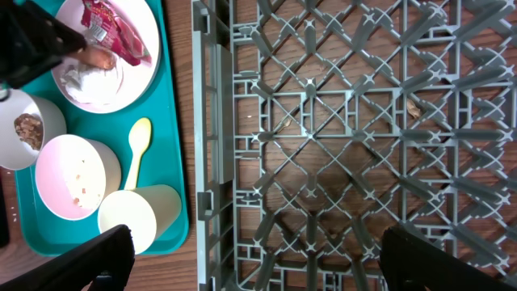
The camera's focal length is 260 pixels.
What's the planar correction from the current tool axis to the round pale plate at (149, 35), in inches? left 5.9 in / up 2.3 in
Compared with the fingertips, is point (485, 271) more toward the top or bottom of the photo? bottom
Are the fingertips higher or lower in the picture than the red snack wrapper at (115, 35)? lower
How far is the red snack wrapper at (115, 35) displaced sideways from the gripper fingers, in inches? left 7.7 in
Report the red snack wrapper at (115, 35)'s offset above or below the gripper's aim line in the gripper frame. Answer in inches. up 2.3 in
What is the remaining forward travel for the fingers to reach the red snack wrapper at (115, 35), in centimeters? 31.3 cm
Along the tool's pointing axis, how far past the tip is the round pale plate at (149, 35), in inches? 12.7 in
